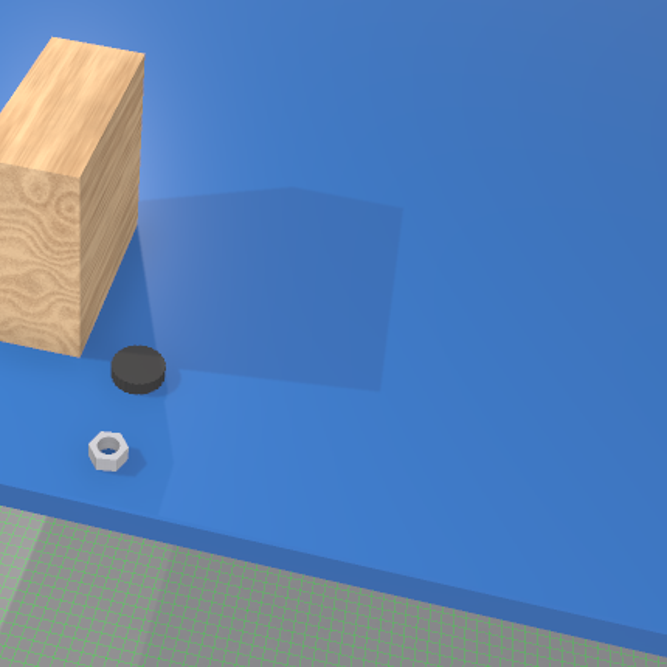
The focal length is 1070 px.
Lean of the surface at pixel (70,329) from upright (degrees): 0
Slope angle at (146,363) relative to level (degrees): 0
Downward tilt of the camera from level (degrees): 43
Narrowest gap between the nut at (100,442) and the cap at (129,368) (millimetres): 53
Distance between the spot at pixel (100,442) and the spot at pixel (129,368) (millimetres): 78
